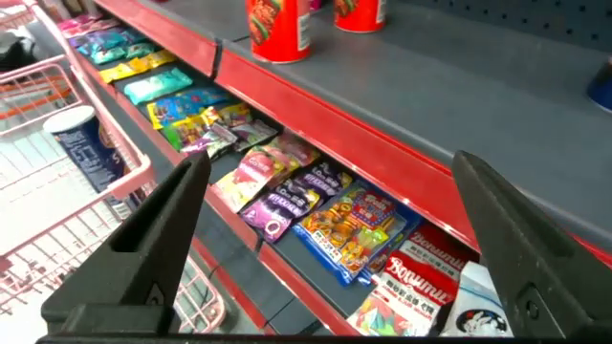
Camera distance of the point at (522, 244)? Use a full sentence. The point at (522, 244) lies at roughly 3.3 inches from the camera.
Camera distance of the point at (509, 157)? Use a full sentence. The point at (509, 157) lies at roughly 8.8 inches from the camera.
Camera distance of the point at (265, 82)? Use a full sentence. The point at (265, 82) lies at roughly 12.2 inches from the camera.
